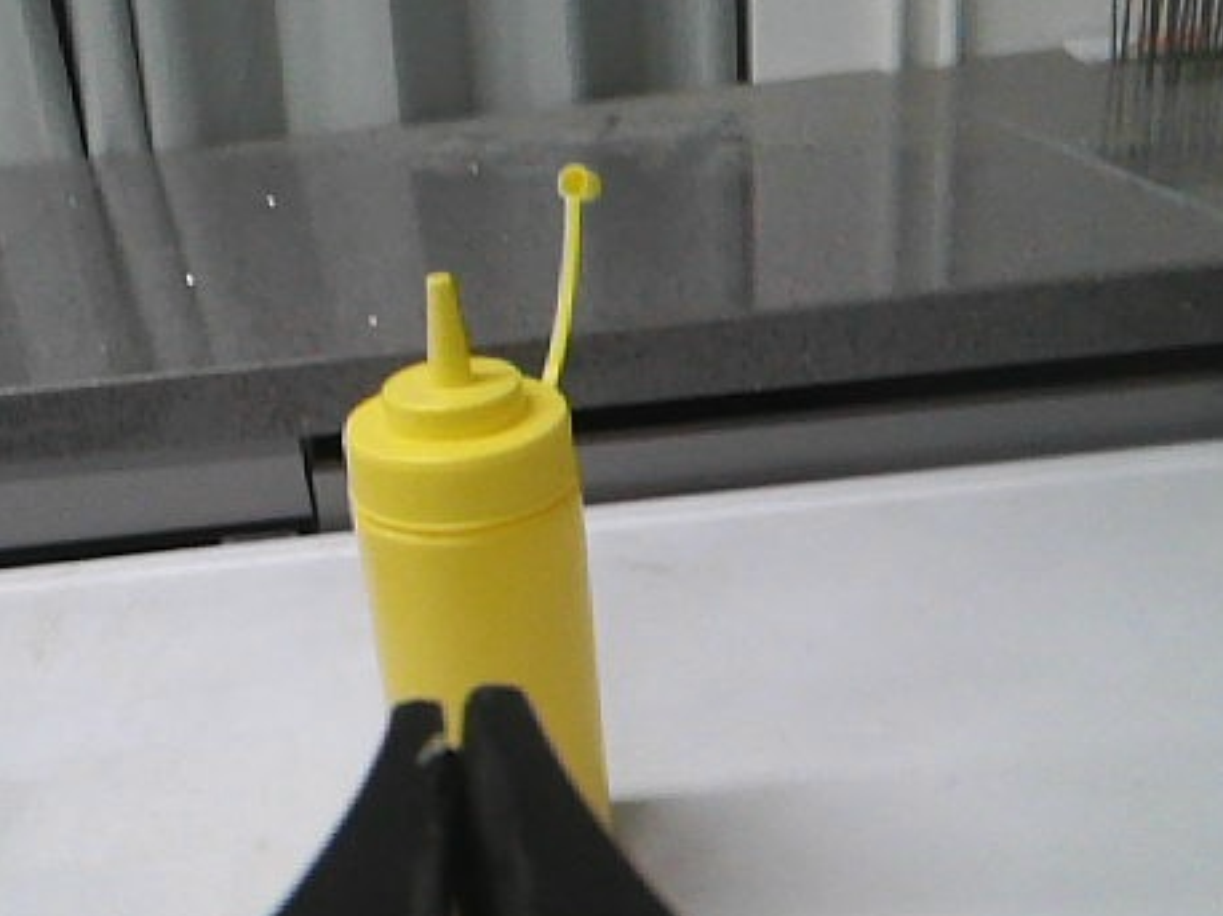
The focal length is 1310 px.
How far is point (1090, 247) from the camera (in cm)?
62.8
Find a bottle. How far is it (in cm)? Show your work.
Location: (460, 458)
Opposite edges: (351, 497), (581, 494)
Apparent size = √((581 − 351)² + (497 − 494)²) = 230 px
Physical size ≈ 6.0 cm
Depth = focal length × physical size ÷ apparent size = 1310 × 6.0 ÷ 230 = 34.2 cm
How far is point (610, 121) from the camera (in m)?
1.079
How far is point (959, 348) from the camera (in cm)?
60.5
